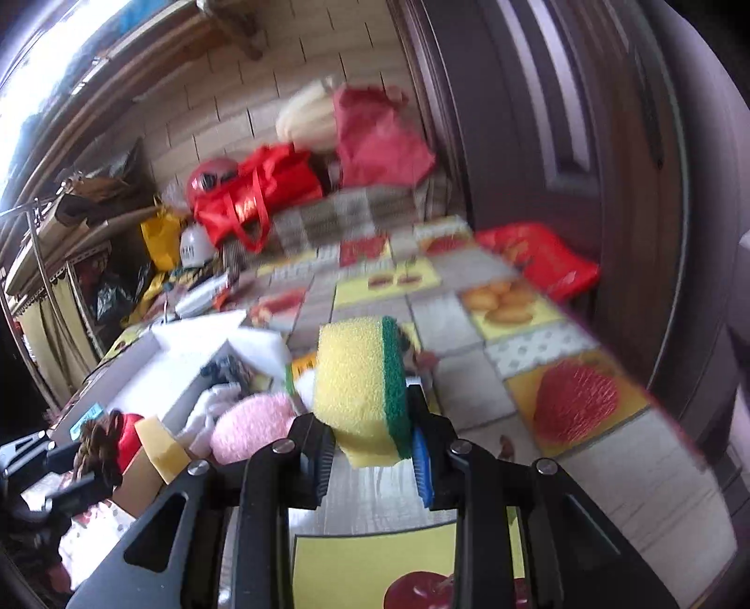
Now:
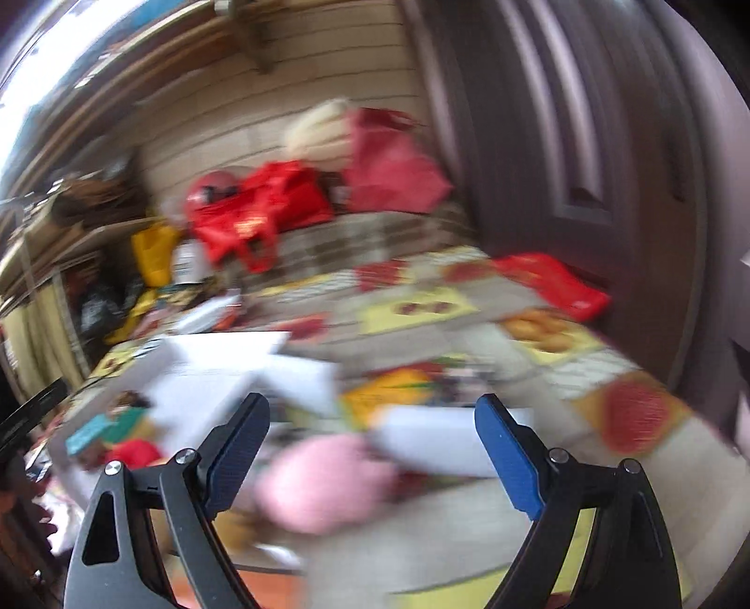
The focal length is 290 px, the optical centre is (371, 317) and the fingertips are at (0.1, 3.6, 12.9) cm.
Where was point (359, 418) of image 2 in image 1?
[295, 381]
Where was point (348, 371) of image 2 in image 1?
[308, 341]
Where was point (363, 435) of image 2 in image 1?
[293, 396]
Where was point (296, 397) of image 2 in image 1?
[256, 364]
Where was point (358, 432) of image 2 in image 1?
[290, 394]
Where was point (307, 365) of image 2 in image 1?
[262, 336]
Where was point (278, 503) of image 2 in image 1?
[213, 445]
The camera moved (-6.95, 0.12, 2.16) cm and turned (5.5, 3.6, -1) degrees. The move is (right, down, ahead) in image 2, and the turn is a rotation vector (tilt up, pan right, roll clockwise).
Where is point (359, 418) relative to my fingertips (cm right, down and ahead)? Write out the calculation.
Same point in image 1: (295, 381)
Lens distortion: small
Corrected for the turn = (295, 381) rotated by (-5.5, -3.6, 1) degrees = (271, 411)
Disparity in x = 271 - 359 = -88 px
Pixels from centre = 271 - 371 = -100 px
Depth = (focal length · move right - pixels from centre · move ahead) / disparity = (290 · (-6.95) - (-100) · 2.16) / (-88) = (-2015.5 - (-216)) / (-88) = -1799.5 / (-88) = 20.4 cm
Right of the camera ≈ -0.9 cm
Down from the camera ≈ 7.5 cm
From the fingertips = (right, down, depth) - fingertips = (-0.9, 7.5, 20.4) - (0.1, 3.6, 12.9) = (-1.0, 3.9, 7.5) cm
If I closed now, would that point be between the fingertips? no
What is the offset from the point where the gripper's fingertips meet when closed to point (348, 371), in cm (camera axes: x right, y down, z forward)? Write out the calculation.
Same point in image 1: (308, 341)
Lens distortion: small
Corrected for the turn = (308, 341) rotated by (-5.5, -3.6, 1) degrees = (287, 369)
Disparity in x = 287 - 348 = -61 px
Pixels from centre = 287 - 371 = -84 px
Depth = (focal length · move right - pixels from centre · move ahead) / disparity = (290 · (-6.95) - (-84) · 2.16) / (-61) = (-2015.5 - (-181.44)) / (-61) = -1834.06 / (-61) = 30.1 cm
Right of the camera = (x - centre x) · depth / focal length = (348 - 371) · 30.1 / 290 = -2.4 cm
Down from the camera = (y - centre y) · depth / focal length = (371 - 317) · 30.1 / 290 = 5.6 cm
From the fingertips = (right, down, depth) - fingertips = (-2.4, 5.6, 30.1) - (0.1, 3.6, 12.9) = (-2.5, 2.0, 17.2) cm
If I closed now, would that point be between the fingertips? no
